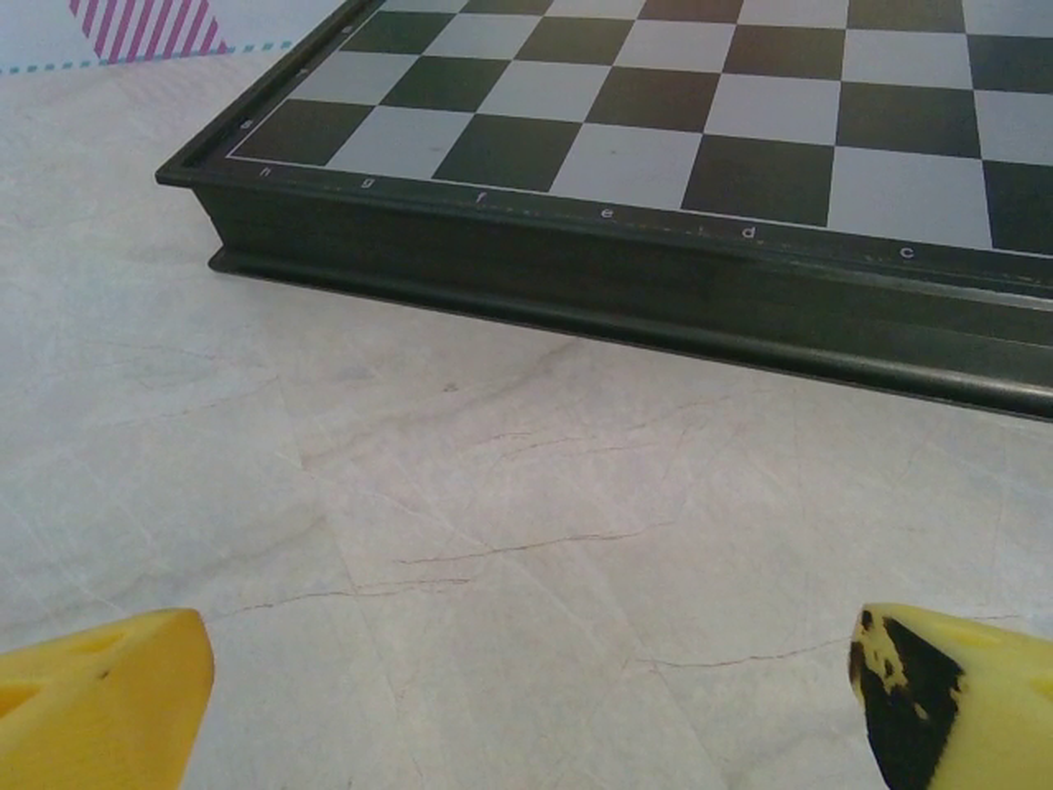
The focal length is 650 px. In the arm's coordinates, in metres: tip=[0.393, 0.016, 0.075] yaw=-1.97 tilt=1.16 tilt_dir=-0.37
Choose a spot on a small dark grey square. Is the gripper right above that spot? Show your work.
Small dark grey square: pixel (905, 119)
Where the gripper would land: (551, 742)
Gap right in the image ≈ 0.120 m
Gap up in the image ≈ 0.165 m
Image right, in the arm's axes = (cos(yaw), sin(yaw)) = (cos(-1.97), sin(-1.97)) = (-0.389, -0.921)
Image up, in the arm's axes = (-sin(yaw), cos(yaw)) = (0.921, -0.389)
Move = gap right × image right + gap up × image up = 0.120 × (-0.389, -0.921) + 0.165 × (0.921, -0.389) = (0.105, -0.175) m
Goal = tip + move = (0.393, 0.016) + (0.105, -0.175) = (0.498, -0.159) m
Distance to move = √(0.105² + (-0.175)²) = 0.204 m
Lined up (within 0.02 m)? 0.204 ≥ 0.02, so no
